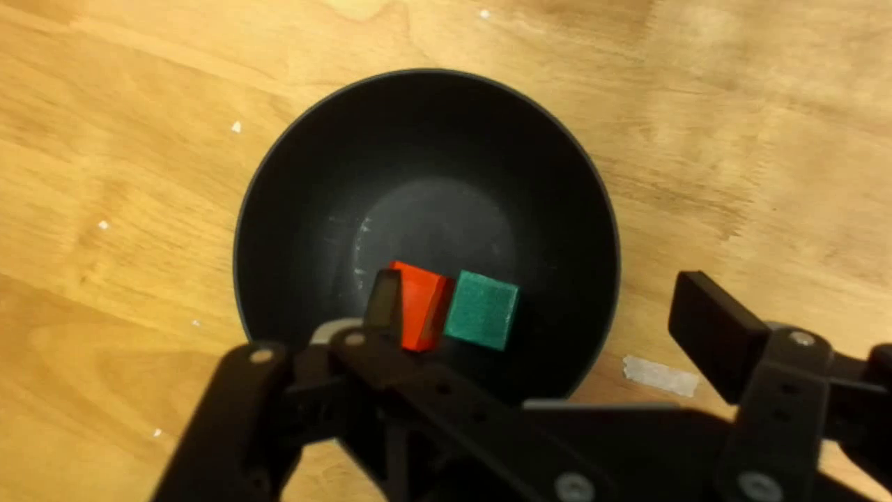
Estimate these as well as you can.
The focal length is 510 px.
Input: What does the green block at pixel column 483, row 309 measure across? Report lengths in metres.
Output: around 0.033 metres
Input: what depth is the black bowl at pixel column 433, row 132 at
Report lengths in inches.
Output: around 10.4 inches
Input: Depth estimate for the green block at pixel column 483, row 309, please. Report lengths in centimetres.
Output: around 26.1 centimetres
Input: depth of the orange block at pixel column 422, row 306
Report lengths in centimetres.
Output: around 25.2 centimetres
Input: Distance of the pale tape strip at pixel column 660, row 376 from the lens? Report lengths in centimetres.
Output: around 27.3 centimetres
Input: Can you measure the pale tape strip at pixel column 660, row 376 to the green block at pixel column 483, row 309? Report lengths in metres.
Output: around 0.103 metres
